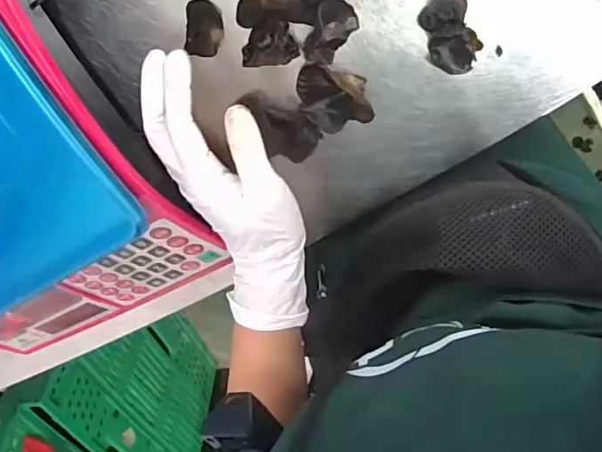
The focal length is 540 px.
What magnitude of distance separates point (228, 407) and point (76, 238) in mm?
139

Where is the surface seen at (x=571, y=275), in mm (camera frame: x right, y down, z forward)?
(183, 40, 338)

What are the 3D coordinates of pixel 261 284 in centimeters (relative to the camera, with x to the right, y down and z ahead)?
(-2.6, 3.8, 34.8)

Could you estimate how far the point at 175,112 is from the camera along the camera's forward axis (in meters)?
0.305

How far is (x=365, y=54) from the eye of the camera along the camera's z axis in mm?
346

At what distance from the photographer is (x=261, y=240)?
0.328m

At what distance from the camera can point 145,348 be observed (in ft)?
4.630

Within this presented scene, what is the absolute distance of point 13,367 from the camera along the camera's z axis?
2.526 feet

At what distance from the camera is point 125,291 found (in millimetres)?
414

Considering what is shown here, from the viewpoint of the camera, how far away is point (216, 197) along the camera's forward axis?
1.060ft

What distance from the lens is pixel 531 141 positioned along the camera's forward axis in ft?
1.588

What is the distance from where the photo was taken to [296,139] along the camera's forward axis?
1.254 ft

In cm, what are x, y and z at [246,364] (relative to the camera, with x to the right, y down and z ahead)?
(-3.8, 9.6, 36.4)

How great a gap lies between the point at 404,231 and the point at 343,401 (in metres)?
0.143
